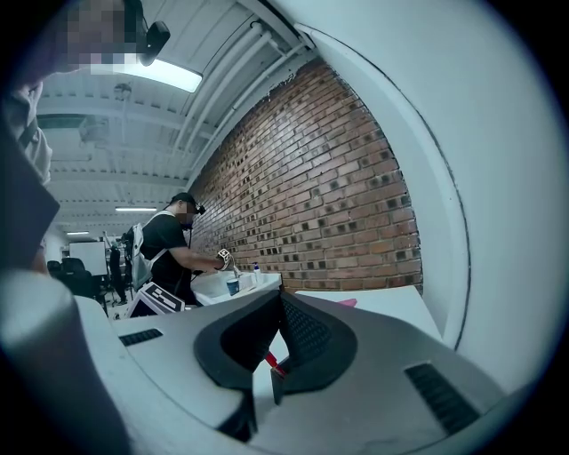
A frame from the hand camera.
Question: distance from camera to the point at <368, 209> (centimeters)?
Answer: 58.9 centimeters

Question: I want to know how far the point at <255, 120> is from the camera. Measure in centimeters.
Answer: 107.0 centimeters

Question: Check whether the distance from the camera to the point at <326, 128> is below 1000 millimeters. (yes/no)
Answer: yes

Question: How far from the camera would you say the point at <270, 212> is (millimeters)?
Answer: 975 millimeters

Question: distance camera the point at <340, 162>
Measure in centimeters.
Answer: 65.9 centimeters

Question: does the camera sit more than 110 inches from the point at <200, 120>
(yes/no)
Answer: no

